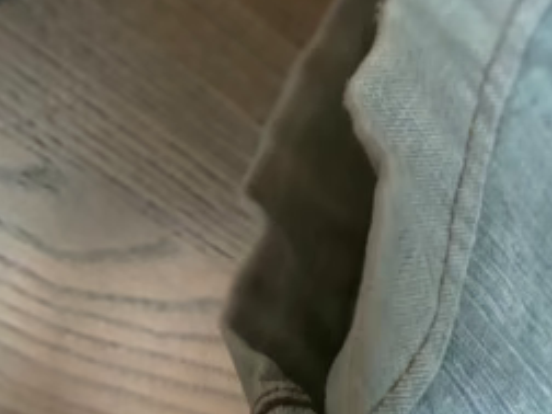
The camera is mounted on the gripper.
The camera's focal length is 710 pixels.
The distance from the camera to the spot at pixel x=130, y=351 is 8.5 inches.
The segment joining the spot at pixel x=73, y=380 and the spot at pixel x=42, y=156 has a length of 2.9 inches.
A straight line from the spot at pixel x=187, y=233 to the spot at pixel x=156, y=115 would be 1.4 inches long.
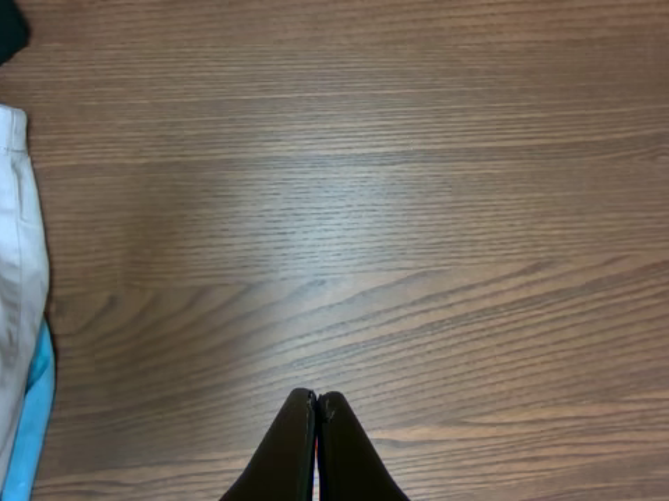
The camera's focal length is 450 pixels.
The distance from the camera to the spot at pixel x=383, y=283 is 13.5 inches.
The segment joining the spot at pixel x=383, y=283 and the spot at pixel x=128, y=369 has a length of 7.6 inches.
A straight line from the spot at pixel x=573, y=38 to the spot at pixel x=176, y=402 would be 16.5 inches long.
